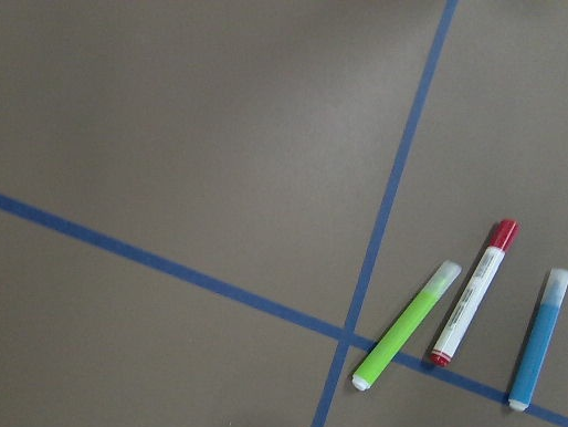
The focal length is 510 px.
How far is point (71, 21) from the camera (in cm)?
35.4
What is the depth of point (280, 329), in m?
0.388
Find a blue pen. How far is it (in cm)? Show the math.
Pixel: (545, 323)
Opposite edges: (516, 409), (562, 269)
Size in pixels = sqrt((562 - 516)^2 + (409 - 269)^2) = 147 px
Physical size: about 13.3 cm
Depth = focal length * physical size / size in pixels = 510 * 13.3 / 147 = 46.1 cm
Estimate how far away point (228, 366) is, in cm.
37.5
